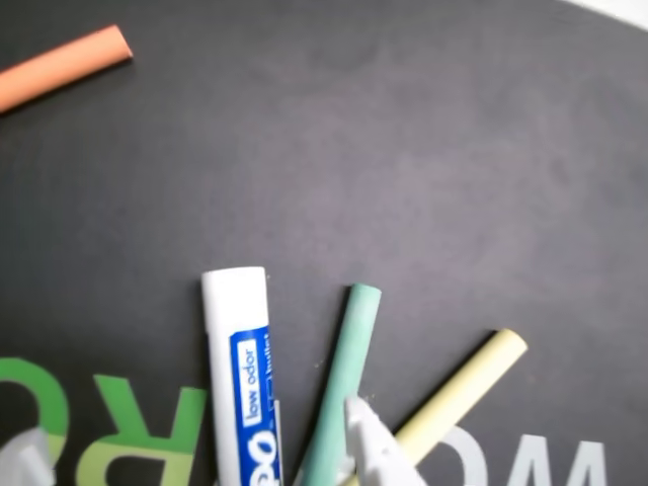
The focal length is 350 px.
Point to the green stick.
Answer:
[342,390]

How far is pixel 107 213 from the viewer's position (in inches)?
4.48

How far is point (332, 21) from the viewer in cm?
13.3

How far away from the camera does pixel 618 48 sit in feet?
0.498

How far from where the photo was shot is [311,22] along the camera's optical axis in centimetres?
13.2

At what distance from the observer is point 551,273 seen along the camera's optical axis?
5.26 inches

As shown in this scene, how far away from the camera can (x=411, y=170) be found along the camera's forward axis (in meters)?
0.131

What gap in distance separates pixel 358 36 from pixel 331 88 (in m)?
0.024

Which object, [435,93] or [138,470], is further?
[435,93]

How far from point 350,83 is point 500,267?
0.290 feet

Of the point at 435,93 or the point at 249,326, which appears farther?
the point at 435,93

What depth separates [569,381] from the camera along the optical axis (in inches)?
5.09

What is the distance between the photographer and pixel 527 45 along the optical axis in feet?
0.474

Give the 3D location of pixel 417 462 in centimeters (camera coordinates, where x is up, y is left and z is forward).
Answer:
(-6.7, -3.0, 11.0)

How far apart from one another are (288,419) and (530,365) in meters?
0.088

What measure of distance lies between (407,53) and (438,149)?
0.040 m

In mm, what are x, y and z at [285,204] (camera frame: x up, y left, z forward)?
(15, 13, 122)
